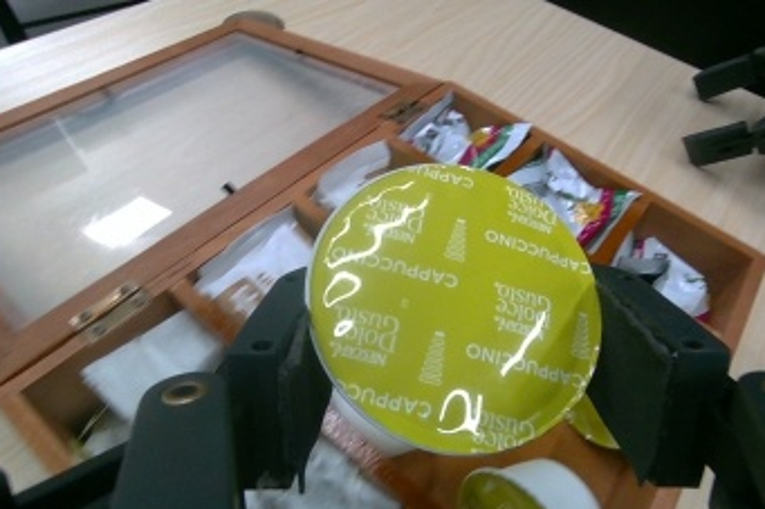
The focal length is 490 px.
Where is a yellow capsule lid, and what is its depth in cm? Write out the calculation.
Position in the image: (452, 301)
Edge pixels: (310, 308), (597, 308)
Size in the image = 597 - 310 = 287 px
Physical size ≈ 5.3 cm
Depth = focal length · physical size / size in the image = 490 · 5.3 / 287 = 9.0 cm
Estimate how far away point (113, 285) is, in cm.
18.8
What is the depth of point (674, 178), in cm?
34.2
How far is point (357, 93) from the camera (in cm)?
30.5
